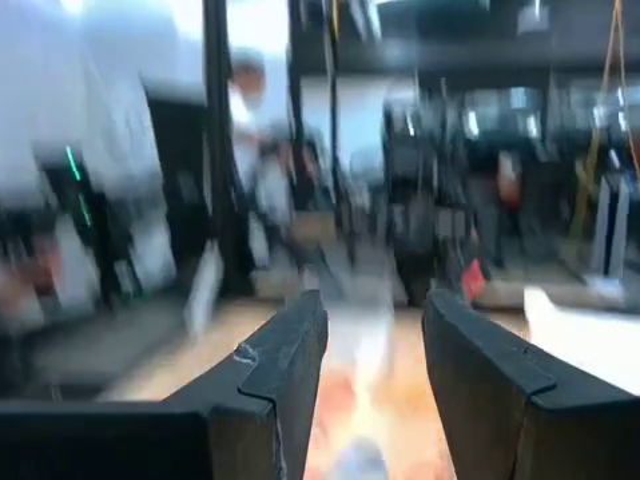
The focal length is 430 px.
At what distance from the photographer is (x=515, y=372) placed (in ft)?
0.214

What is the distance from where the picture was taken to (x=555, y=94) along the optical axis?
10.715 ft

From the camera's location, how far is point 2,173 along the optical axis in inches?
75.65

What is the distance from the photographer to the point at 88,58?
2201 mm

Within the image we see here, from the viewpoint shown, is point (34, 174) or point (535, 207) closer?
point (34, 174)

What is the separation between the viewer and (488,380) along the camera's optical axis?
0.070 m

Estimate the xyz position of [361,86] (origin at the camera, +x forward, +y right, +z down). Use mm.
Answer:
(3138, 304, -1115)

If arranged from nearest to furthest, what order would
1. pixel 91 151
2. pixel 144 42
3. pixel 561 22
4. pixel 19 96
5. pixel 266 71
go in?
pixel 19 96 → pixel 91 151 → pixel 144 42 → pixel 266 71 → pixel 561 22

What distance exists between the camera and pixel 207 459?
35 mm

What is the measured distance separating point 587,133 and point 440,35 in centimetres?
138.5

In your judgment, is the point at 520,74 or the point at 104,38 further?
the point at 520,74

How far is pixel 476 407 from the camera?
0.075 metres

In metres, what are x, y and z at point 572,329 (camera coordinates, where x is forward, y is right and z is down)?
(0.579, 0.347, 0.123)

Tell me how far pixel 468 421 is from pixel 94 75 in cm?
257.7

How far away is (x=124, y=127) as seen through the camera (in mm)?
2310

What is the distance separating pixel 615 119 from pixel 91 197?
369.9cm

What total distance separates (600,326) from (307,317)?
0.623 m

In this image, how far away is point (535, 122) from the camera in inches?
129.39

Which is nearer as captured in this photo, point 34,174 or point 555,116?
point 34,174

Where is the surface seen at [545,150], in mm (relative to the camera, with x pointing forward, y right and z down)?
(3303, 1765, -699)

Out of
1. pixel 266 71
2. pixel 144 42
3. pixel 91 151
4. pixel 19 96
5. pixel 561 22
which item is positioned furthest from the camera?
pixel 561 22

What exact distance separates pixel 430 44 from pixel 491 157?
0.968 meters

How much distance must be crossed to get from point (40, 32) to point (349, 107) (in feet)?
6.113
